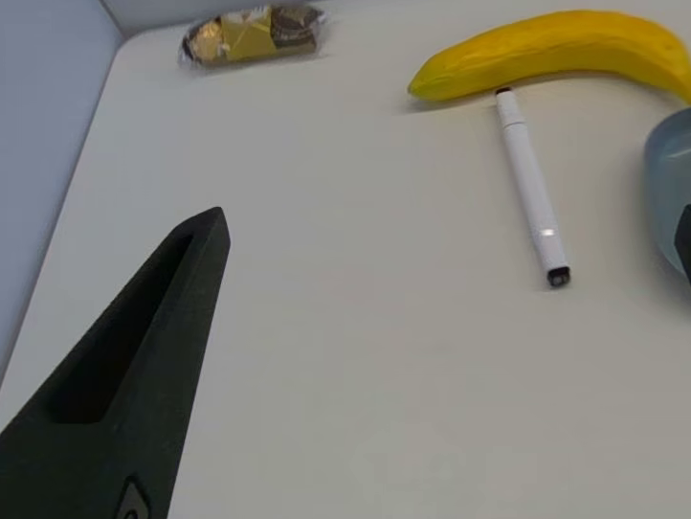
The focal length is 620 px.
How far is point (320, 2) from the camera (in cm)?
55.3
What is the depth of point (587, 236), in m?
0.374
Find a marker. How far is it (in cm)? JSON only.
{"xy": [530, 182], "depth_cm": 39.2}
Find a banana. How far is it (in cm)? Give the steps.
Pixel: (564, 41)
Opposite edges: (435, 55), (689, 57)
Apparent size = √((689 − 435)² + (57 − 55)²) = 254 px
Actual size ≈ 17.0 cm
Distance = focal length × actual size ÷ apparent size = 620 × 17.0 ÷ 254 = 41.5 cm
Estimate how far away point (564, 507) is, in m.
0.297
